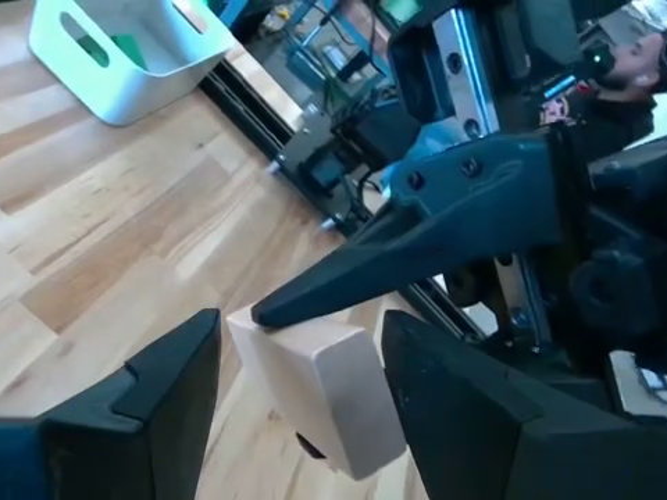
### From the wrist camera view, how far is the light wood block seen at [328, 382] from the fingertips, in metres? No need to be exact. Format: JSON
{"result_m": 0.02}

